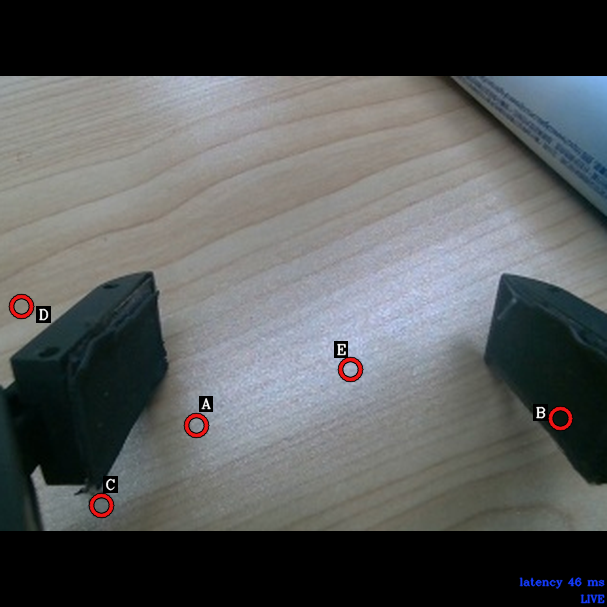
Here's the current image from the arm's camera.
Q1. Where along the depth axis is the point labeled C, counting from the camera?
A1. about 9.1 centimeters

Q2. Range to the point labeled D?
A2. about 10.9 centimeters

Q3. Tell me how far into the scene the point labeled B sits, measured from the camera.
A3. about 6.9 centimeters

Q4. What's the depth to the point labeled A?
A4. about 9.8 centimeters

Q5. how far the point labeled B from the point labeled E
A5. about 4.8 centimeters

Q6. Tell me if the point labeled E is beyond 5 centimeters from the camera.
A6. yes

